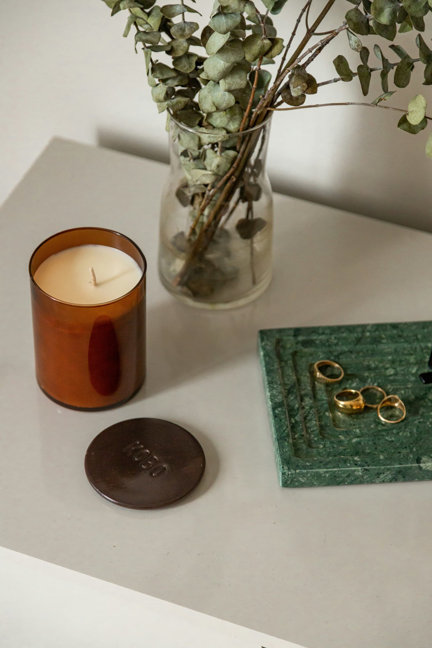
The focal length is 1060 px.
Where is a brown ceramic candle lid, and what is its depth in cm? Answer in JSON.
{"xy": [144, 462], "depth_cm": 71.5}
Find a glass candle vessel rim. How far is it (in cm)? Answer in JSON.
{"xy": [115, 248], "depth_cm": 74.8}
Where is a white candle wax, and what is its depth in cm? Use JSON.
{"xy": [79, 278], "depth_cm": 72.6}
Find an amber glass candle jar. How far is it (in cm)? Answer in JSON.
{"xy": [89, 332], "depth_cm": 70.1}
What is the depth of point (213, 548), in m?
0.685
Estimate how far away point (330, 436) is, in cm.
73.8
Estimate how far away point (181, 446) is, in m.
0.729
